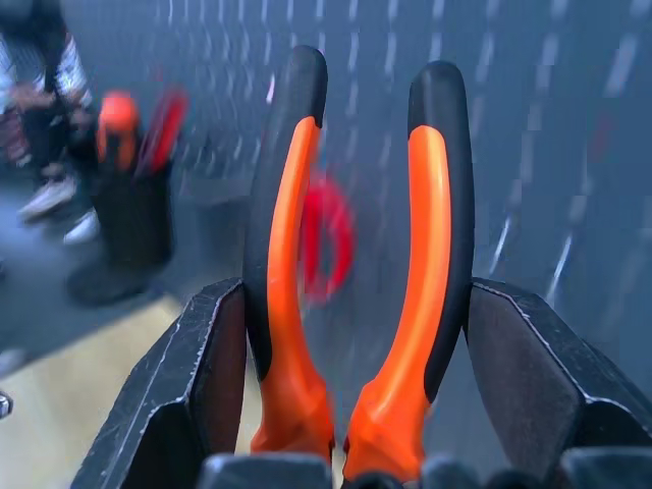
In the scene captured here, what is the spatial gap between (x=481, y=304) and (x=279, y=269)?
44mm

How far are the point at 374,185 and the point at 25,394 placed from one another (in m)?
0.476

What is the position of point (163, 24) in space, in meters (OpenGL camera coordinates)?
(-0.134, 0.186, -0.339)

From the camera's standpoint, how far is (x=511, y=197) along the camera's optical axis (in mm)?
184

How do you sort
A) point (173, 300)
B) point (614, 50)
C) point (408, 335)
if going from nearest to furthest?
point (408, 335), point (614, 50), point (173, 300)

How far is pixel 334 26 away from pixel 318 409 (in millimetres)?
205

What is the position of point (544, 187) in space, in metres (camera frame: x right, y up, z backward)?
(0.096, 0.024, -0.173)

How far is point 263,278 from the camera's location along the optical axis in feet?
0.288

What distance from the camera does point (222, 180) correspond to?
14.18 inches

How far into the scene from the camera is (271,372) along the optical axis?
0.085 meters

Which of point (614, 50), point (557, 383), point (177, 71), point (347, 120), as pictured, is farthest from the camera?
point (177, 71)

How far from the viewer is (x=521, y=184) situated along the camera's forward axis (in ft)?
0.589

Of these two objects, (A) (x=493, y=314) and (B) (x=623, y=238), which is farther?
(B) (x=623, y=238)

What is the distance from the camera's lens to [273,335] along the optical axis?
0.281ft

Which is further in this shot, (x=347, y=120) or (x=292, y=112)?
(x=347, y=120)

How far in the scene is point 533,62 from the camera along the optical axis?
0.528 feet

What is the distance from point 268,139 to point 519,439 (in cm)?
8.1

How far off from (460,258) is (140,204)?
31.0 centimetres

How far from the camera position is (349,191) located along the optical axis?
254 mm

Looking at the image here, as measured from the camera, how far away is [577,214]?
0.168 meters

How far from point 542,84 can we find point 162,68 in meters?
0.324

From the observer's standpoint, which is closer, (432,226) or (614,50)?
(432,226)

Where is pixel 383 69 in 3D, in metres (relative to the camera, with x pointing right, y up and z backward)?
(0.032, 0.090, -0.208)
